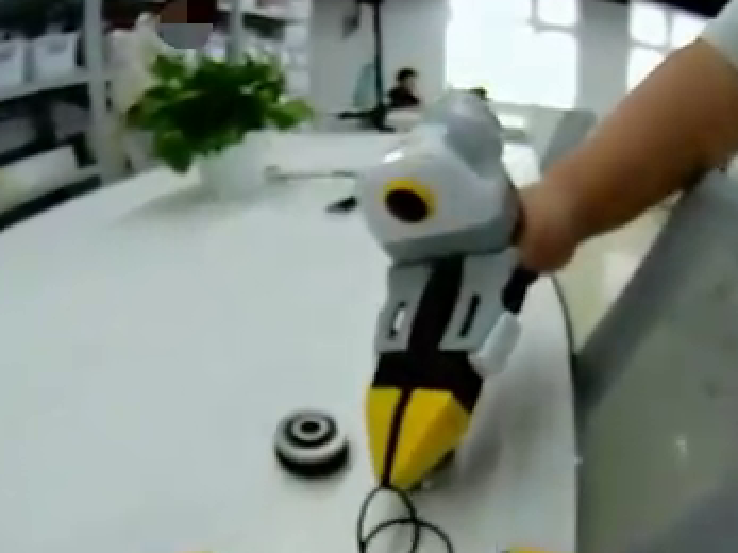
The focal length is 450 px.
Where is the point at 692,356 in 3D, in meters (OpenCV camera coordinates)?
(0.200, 0.040, 0.225)

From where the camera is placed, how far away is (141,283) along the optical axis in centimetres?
49.1

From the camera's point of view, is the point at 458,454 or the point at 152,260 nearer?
the point at 458,454

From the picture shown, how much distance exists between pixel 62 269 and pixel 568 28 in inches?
188.77

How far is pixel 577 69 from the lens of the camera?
12.741 feet

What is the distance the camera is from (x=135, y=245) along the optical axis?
2.070 ft

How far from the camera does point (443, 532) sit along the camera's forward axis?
19.9cm

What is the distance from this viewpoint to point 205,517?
203 mm

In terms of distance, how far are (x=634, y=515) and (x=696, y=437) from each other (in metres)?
0.063

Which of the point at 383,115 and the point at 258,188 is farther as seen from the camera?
the point at 383,115

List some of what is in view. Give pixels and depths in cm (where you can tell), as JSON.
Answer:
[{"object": "wheel", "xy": [313, 441], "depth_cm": 23.7}, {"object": "rings", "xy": [403, 541]}]

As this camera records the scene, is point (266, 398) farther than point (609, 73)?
No

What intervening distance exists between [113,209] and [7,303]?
0.461m

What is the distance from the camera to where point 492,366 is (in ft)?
0.688

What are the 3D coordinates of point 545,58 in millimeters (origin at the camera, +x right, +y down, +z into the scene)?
(1760, -2261, 3966)

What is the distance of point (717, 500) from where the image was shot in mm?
156

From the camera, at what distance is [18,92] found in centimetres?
154.1

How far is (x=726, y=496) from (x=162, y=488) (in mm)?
308
